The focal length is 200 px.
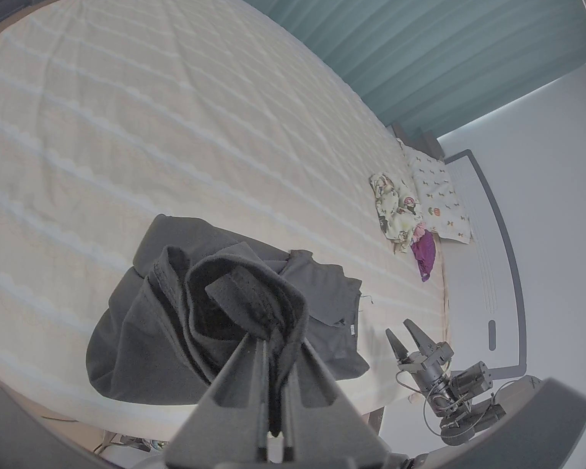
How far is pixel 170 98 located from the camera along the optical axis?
248 millimetres

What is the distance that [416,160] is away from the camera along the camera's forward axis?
113.6 cm

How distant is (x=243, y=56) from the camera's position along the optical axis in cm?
41.0

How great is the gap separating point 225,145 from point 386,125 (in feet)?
5.737

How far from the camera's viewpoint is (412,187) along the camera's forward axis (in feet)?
3.375

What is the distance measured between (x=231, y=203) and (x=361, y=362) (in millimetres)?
392

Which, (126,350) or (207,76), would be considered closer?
(126,350)

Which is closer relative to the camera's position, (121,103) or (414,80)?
(121,103)

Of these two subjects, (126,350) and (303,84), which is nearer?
(126,350)

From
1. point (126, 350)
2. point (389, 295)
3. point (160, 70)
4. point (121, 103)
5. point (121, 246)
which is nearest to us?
point (126, 350)

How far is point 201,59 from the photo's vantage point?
31.1cm

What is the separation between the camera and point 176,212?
0.740 ft

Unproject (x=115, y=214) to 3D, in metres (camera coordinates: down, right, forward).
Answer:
(-0.022, -0.200, 0.173)

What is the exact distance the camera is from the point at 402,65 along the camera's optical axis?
1.029 m

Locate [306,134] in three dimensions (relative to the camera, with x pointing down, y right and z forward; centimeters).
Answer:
(-25.5, 3.9, 47.7)

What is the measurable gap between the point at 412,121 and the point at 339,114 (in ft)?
4.172

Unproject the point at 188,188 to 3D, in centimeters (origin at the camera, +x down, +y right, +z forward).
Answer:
(-6.3, -14.4, 24.5)

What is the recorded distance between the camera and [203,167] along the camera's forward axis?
0.267 meters

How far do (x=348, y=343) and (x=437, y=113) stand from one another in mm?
1906

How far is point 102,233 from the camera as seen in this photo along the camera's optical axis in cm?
15.9

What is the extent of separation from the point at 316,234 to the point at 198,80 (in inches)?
15.22

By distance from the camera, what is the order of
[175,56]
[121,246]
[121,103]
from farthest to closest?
1. [175,56]
2. [121,103]
3. [121,246]

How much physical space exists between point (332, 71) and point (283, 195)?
0.977 meters
